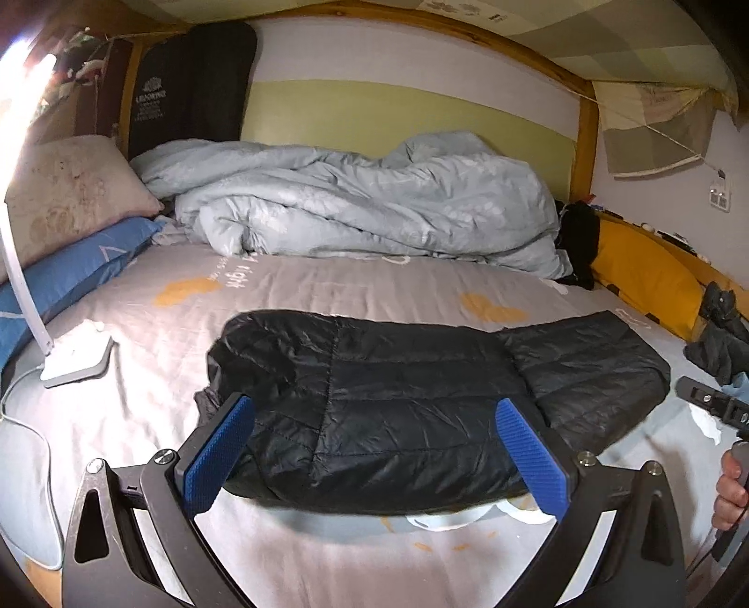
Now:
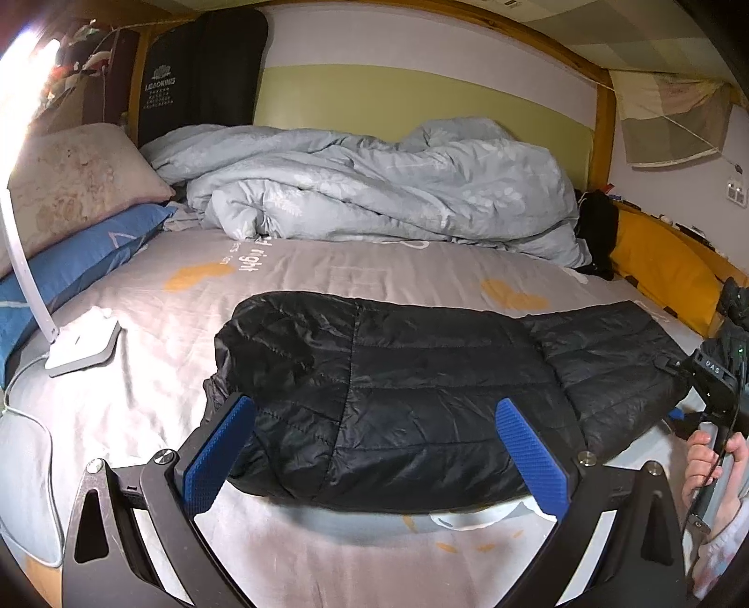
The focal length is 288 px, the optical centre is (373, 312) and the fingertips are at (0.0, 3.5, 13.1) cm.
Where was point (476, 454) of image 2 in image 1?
[445, 460]
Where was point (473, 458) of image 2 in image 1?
[442, 463]
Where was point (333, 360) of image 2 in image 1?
[314, 374]
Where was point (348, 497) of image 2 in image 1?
[328, 498]
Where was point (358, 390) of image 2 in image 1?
[336, 402]
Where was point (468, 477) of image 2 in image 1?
[438, 480]
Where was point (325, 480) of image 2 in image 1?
[306, 482]
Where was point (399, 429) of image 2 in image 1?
[372, 437]
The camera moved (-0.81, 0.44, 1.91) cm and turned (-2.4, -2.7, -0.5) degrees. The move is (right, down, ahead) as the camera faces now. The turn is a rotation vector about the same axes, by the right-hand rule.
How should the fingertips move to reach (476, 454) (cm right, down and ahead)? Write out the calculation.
Same point in image 1: (445, 460)
Lens distortion: too large to triangulate
Depth ≈ 15.3 cm
Right of the camera ≈ 6.3 cm
Down from the camera ≈ 8.7 cm
From the fingertips = (right, down, depth) − fingertips = (6.3, 8.7, 15.3) − (0.0, 3.5, 13.1) = (6.3, 5.2, 2.2) cm
Between the fingers? no
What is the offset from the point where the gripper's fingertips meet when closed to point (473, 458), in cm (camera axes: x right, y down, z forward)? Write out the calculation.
Same point in image 1: (442, 463)
Lens distortion: too large to triangulate
Depth ≈ 15.2 cm
Right of the camera ≈ 6.1 cm
Down from the camera ≈ 8.9 cm
From the fingertips = (right, down, depth) − fingertips = (6.1, 8.9, 15.2) − (0.0, 3.5, 13.1) = (6.1, 5.4, 2.1) cm
Between the fingers? no
